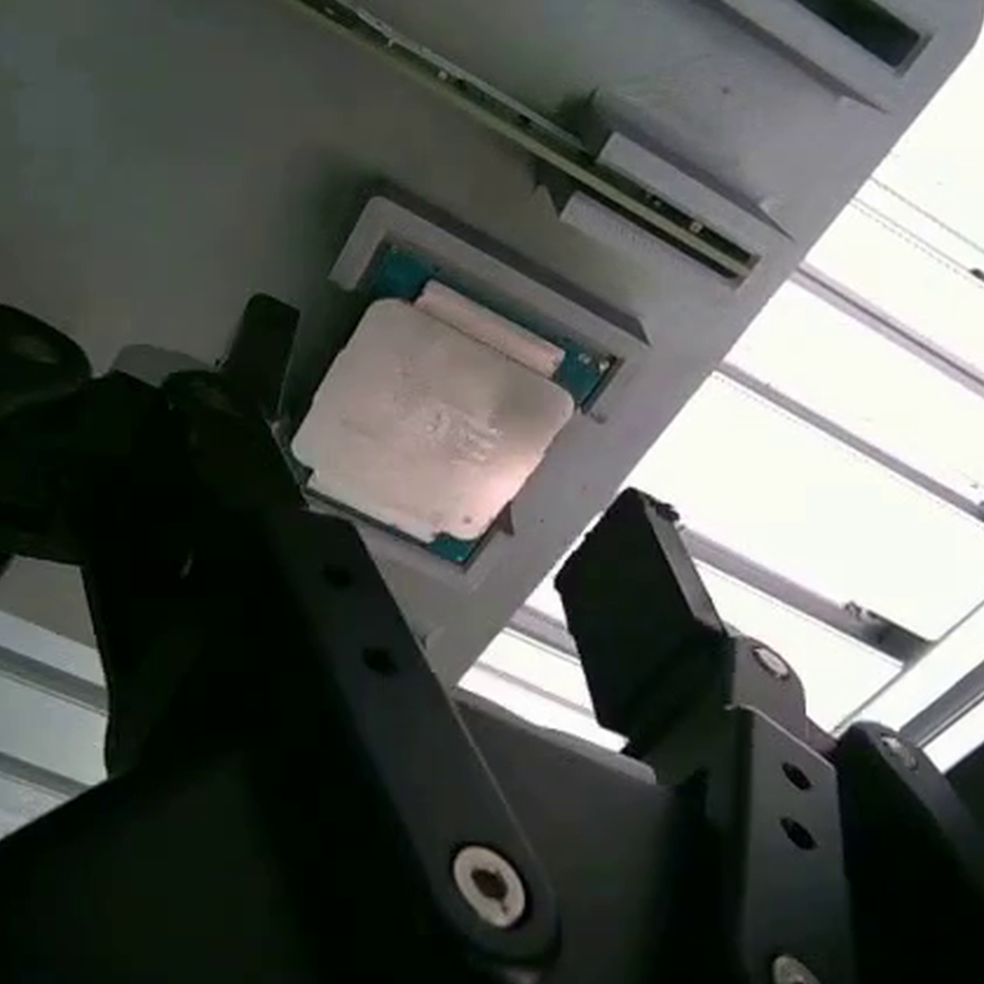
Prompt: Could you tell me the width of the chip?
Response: The chip: about 4.3 cm.

